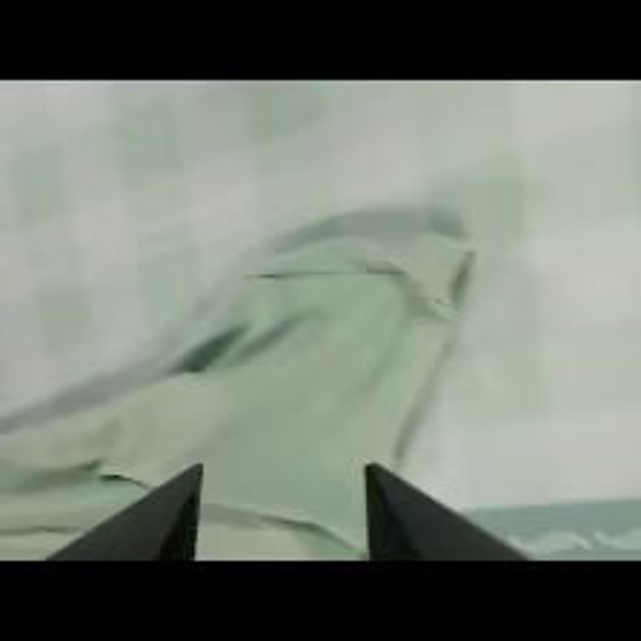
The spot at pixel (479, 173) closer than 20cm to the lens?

no

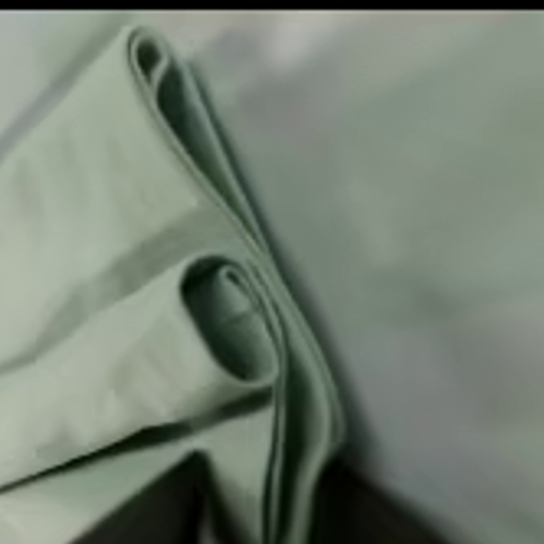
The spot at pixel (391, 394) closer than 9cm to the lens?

no

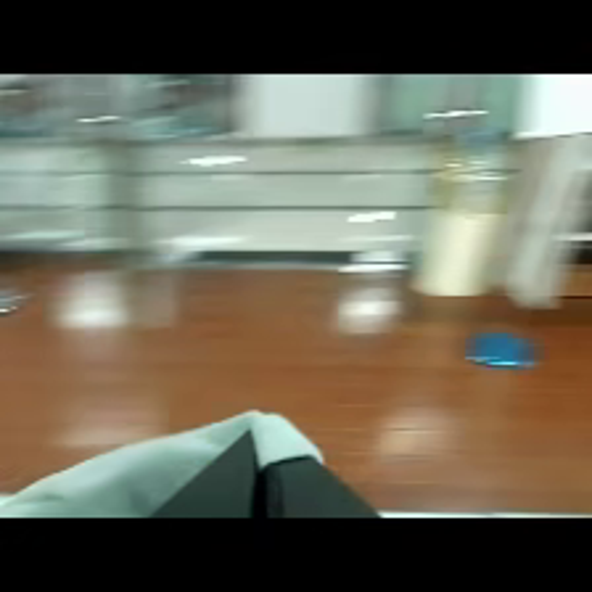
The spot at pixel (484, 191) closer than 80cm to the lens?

no

